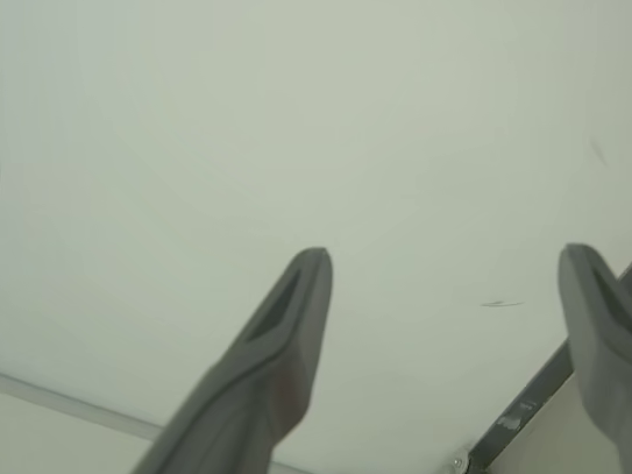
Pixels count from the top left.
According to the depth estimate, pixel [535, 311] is 844 mm from the camera.
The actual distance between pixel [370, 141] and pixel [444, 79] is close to 119 mm.
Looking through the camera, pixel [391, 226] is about 803 mm away.
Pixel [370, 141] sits 748 mm from the camera.
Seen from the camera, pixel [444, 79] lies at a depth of 697 mm.
